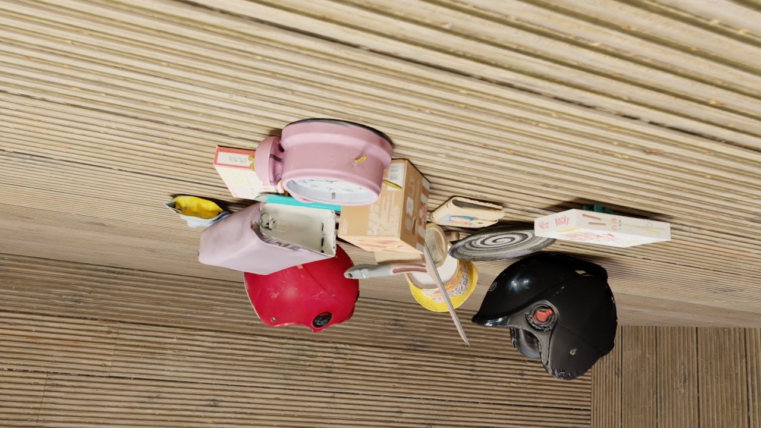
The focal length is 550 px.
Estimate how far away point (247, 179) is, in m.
0.690
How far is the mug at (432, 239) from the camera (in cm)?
96.4
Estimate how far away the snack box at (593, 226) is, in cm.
73.4
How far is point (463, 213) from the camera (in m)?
0.784
